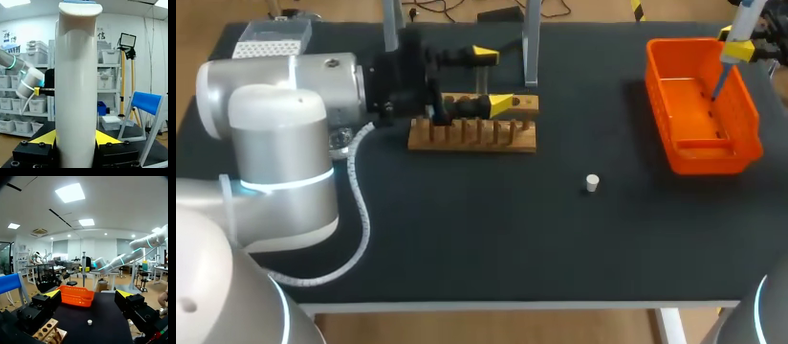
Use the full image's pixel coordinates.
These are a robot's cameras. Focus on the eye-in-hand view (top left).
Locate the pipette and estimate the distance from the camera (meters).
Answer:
[76, 104], 0.078 meters

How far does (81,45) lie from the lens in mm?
76

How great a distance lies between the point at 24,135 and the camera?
219.8 centimetres

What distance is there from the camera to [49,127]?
2.906 feet

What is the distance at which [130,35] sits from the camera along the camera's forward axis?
194.4cm

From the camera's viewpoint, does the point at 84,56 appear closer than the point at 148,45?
Yes

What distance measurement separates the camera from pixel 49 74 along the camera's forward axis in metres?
0.54

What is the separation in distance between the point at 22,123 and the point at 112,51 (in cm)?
202.3

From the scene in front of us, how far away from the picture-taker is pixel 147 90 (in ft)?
8.93

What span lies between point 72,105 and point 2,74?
3140mm

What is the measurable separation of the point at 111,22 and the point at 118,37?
388mm

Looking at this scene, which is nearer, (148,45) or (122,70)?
(122,70)

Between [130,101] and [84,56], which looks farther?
[130,101]

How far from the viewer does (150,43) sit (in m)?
2.73

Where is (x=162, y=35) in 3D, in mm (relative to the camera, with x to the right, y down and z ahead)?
(1925, -1157, 2742)

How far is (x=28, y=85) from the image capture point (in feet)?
2.18

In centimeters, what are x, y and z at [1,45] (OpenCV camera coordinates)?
(-196.7, -93.1, 272.2)

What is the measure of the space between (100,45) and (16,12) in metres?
2.03
